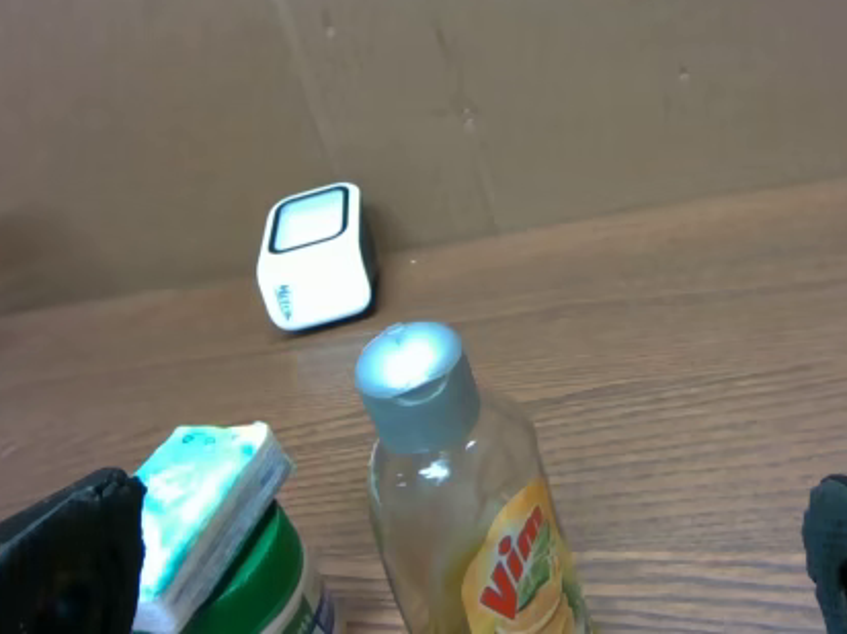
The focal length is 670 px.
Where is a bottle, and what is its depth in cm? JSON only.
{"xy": [464, 518], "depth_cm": 18.6}
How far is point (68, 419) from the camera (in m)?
0.546
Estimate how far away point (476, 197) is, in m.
0.647
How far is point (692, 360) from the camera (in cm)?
40.6
